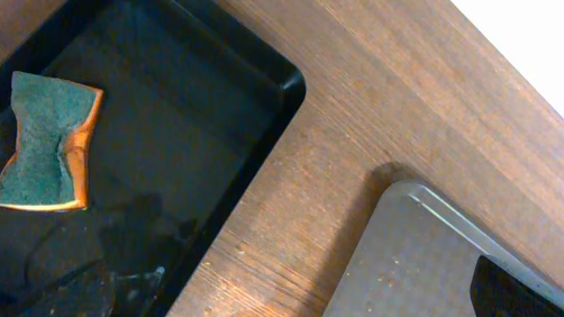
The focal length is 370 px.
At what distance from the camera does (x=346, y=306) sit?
35.5 cm

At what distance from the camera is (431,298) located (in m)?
0.391

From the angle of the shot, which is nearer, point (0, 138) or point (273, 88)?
point (0, 138)

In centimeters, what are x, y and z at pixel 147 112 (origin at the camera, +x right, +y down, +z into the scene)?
(-11.3, -3.9, 31.1)

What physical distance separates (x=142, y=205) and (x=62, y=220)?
5.7cm

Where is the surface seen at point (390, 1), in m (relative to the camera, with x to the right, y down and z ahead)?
(0.130, -0.188, 0.427)

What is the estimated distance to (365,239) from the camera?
1.215 feet

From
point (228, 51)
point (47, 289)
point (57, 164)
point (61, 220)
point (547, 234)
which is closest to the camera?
point (47, 289)

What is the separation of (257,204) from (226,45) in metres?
0.150

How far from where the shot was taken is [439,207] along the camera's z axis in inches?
15.87

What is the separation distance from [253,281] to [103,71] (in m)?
0.219

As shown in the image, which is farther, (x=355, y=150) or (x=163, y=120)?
(x=355, y=150)

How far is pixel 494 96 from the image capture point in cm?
46.9

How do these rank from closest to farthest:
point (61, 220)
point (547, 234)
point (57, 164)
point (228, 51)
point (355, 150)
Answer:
point (57, 164) → point (61, 220) → point (228, 51) → point (355, 150) → point (547, 234)

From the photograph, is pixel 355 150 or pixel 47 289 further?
pixel 355 150

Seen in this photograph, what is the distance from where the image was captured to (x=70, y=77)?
292 mm

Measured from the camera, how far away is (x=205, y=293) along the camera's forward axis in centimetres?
31.2

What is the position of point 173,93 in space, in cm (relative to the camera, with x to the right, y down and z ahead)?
(-9.4, -5.7, 32.0)

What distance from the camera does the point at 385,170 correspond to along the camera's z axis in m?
0.392

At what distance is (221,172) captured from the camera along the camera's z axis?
0.327m

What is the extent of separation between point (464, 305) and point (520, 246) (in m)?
0.118

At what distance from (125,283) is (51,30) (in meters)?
0.196

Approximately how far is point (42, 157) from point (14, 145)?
4.0 centimetres
